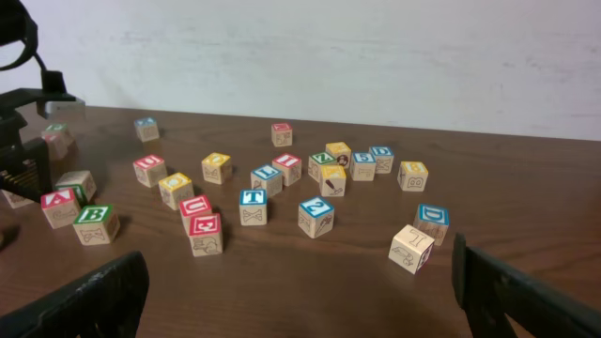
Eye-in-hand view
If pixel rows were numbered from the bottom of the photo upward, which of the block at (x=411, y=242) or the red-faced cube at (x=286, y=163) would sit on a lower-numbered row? The block.
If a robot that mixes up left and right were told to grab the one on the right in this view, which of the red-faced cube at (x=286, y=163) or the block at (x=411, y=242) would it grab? The red-faced cube.
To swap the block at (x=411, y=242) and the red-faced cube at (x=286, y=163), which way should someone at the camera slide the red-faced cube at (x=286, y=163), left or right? Right.
